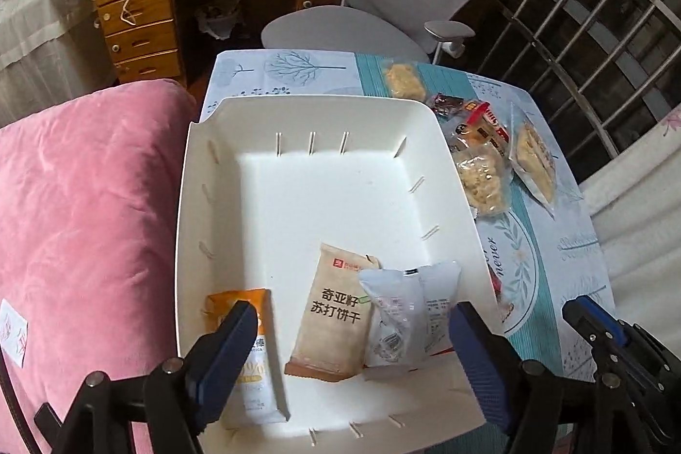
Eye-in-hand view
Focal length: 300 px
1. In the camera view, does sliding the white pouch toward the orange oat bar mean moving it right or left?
left
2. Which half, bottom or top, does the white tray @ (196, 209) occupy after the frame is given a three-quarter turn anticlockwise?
top
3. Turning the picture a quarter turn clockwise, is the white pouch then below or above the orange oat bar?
below
